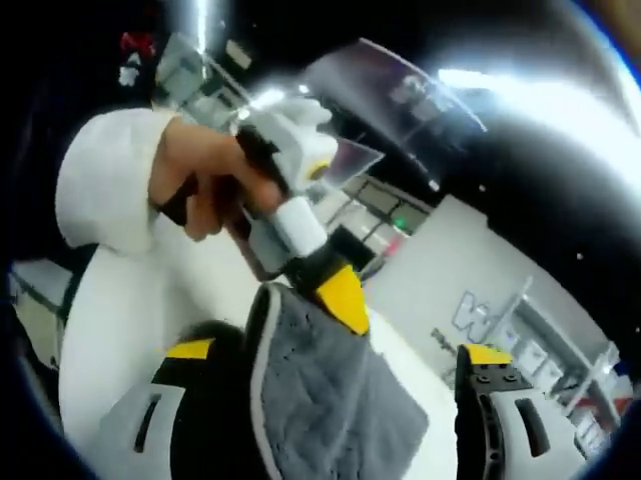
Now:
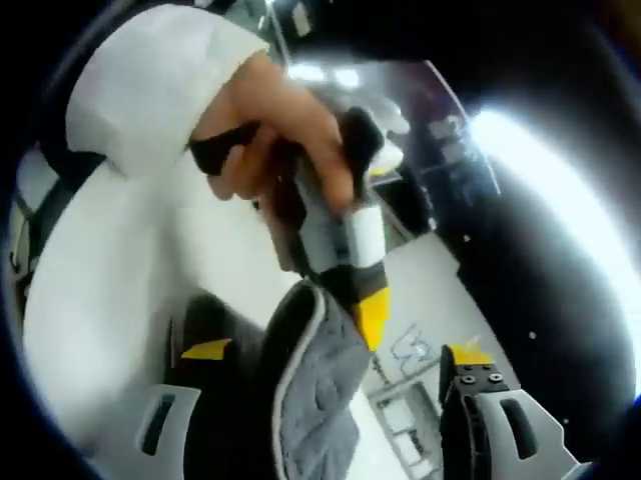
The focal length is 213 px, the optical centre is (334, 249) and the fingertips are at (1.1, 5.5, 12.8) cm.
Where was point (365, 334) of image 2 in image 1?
[340, 318]
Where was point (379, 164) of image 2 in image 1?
[316, 158]
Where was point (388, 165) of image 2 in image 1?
[326, 155]
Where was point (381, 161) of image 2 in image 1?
[316, 155]
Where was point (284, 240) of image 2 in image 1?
[252, 254]
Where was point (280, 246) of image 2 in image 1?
[250, 260]
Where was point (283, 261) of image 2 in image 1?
[256, 271]
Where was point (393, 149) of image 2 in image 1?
[323, 139]
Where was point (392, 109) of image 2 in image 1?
[307, 106]
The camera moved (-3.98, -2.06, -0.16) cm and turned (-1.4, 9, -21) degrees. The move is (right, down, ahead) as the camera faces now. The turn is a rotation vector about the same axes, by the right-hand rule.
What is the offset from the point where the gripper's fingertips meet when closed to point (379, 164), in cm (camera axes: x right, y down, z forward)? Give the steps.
Same point in image 1: (316, 158)
Lens distortion: small
Corrected for the turn = (316, 158) rotated by (1.4, -9, 21) degrees = (318, 144)
Disparity in x = 318 - 379 = -61 px
Pixels from centre = 318 - 334 = -16 px
Depth = (focal length * move right - pixels from centre * move ahead) / disparity = (213 * (-3.98) - (-16) * (-0.16)) / (-61) = (-847.74 - 2.56) / (-61) = -850.3 / (-61) = 13.9 cm
Right of the camera ~ 3.2 cm
Down from the camera ~ -6.0 cm
Offset = (right, down, depth) - fingertips = (3.2, -6.0, 13.9) - (1.1, 5.5, 12.8) = (2.1, -11.5, 1.1) cm
Would closing now pinch that exact spot? no
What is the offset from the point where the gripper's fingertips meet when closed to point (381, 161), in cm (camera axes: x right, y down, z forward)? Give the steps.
Same point in image 1: (316, 155)
Lens distortion: small
Corrected for the turn = (316, 155) rotated by (1.4, -9, 21) degrees = (319, 141)
Disparity in x = 319 - 381 = -62 px
Pixels from centre = 319 - 334 = -15 px
Depth = (focal length * move right - pixels from centre * move ahead) / disparity = (213 * (-3.98) - (-15) * (-0.16)) / (-62) = (-847.74 - 2.4) / (-62) = -850.14 / (-62) = 13.7 cm
Right of the camera ~ 3.3 cm
Down from the camera ~ -6.1 cm
Offset = (right, down, depth) - fingertips = (3.3, -6.1, 13.7) - (1.1, 5.5, 12.8) = (2.2, -11.6, 0.9) cm
Would closing now pinch that exact spot? no
